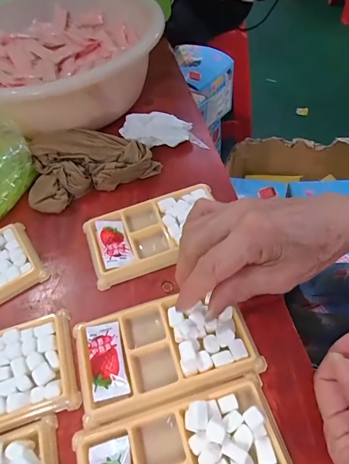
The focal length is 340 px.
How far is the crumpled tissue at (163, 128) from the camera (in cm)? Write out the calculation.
Edge pixels: (118, 131), (209, 149)
Real size ≈ 11.3 cm
Size in pixels = √((209 - 118)² + (149 - 131)²) = 93 px
Distance = focal length · real size / size in pixels = 340 · 11.3 / 93 = 41.3 cm
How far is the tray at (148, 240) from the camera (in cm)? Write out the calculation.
Edge pixels: (86, 237), (211, 196)
Real size ≈ 13.0 cm
Size in pixels = √((211 - 86)² + (237 - 196)²) = 132 px
Distance = focal length · real size / size in pixels = 340 · 13.0 / 132 = 33.5 cm
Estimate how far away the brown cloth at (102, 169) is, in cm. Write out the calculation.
Edge pixels: (30, 189), (161, 169)
Real size ≈ 14.9 cm
Size in pixels = √((161 - 30)² + (189 - 169)²) = 133 px
Distance = focal length · real size / size in pixels = 340 · 14.9 / 133 = 38.1 cm
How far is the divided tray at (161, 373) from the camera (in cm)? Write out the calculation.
Edge pixels: (80, 379), (246, 325)
Real size ≈ 13.5 cm
Size in pixels = √((246 - 80)² + (379 - 325)²) = 175 px
Distance = focal length · real size / size in pixels = 340 · 13.5 / 175 = 26.2 cm
